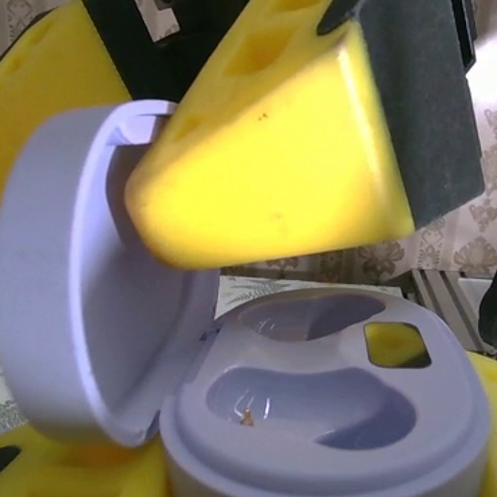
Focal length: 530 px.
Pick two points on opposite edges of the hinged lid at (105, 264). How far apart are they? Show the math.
True span: about 3.7 cm
Edge pixels: (105, 107), (105, 437)
Apparent span = 437 - 107 = 330 px
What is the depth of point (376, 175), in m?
0.073
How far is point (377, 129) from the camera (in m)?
0.072
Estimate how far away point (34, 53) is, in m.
0.131
